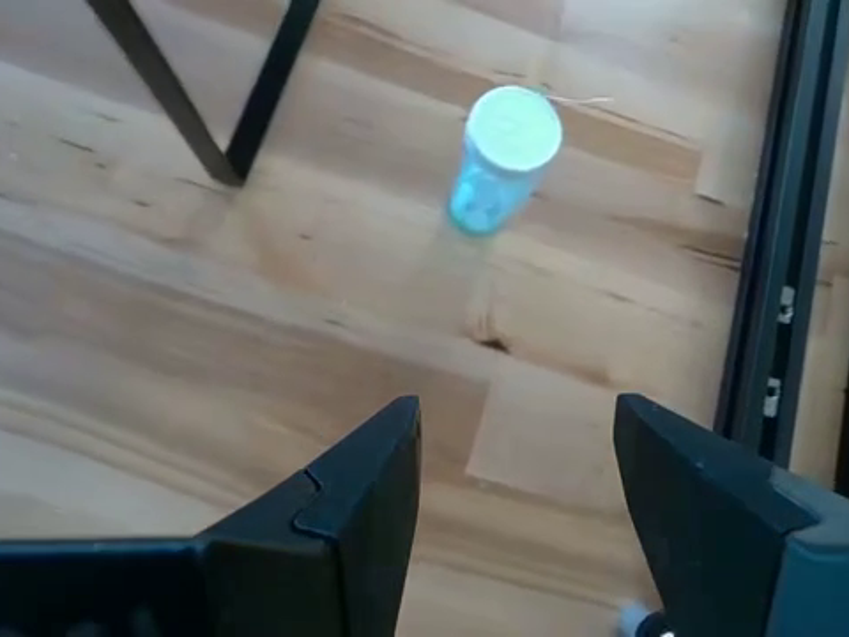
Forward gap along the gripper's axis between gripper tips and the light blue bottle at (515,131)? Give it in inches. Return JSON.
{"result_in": 3}

